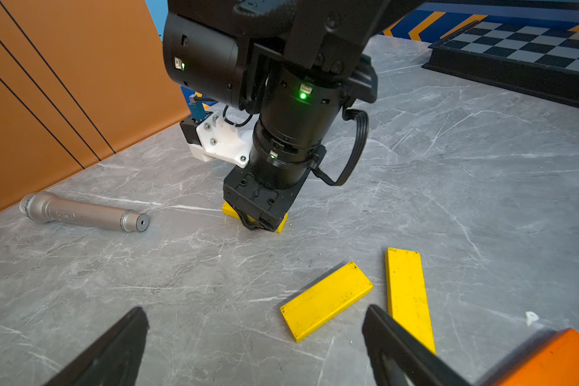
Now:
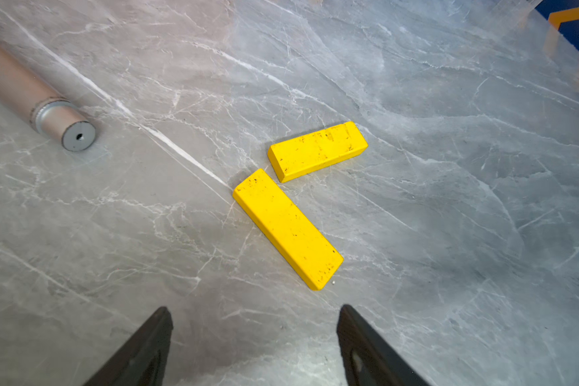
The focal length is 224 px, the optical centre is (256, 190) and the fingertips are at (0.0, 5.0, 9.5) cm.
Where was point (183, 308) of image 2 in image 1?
[217, 270]
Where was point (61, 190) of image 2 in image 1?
[141, 251]
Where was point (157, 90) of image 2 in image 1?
[170, 187]
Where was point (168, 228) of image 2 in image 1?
[197, 242]
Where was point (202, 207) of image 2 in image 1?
[211, 225]
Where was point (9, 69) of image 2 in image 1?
[102, 209]
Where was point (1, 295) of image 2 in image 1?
[131, 304]
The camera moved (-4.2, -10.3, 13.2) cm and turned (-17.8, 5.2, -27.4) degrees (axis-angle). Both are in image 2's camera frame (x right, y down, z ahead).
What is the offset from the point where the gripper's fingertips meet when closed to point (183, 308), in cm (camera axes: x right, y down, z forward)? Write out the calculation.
Same point in image 1: (217, 270)
Lens distortion: small
Without the rotation = (217, 270) rotated by (17.8, -5.2, 27.4) degrees = (183, 170)
Parallax in y = 170 - 308 = -138 px
Pixels from centre = 170 - 190 = -20 px
Depth = (focal length × move down - pixels from centre × move ahead) / parallax = (224 × (-10.3) - (-20) × 13.2) / (-138) = (-2307.2 - (-264)) / (-138) = -2043.2 / (-138) = 14.8 cm
Right of the camera ≈ -4.8 cm
Down from the camera ≈ 7.4 cm
Offset = (right, down, depth) - fingertips = (-4.8, 7.4, 14.8) - (0.0, 5.0, 9.5) = (-4.8, 2.4, 5.3) cm
Between the fingers? no
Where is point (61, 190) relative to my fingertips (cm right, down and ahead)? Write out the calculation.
Same point in image 1: (141, 251)
Lens distortion: small, but non-square pixels can throw off triangulation
Depth by eye ≈ 16.4 cm
Right of the camera = (x - centre x) × depth / focal length = (61 - 256) × 16.4 / 224 = -14.3 cm
Down from the camera = (y - centre y) × depth / focal length = (190 - 190) × 16.4 / 224 = 0.0 cm
Offset = (right, down, depth) - fingertips = (-14.3, 0.0, 16.4) - (0.0, 5.0, 9.5) = (-14.3, -5.0, 6.9) cm
Between the fingers? no
